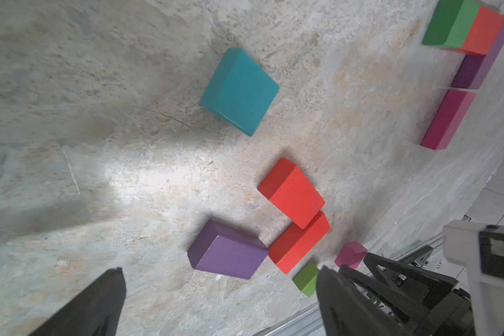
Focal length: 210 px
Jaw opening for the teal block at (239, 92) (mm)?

32 mm

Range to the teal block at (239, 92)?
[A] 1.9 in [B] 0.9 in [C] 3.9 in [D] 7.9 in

C

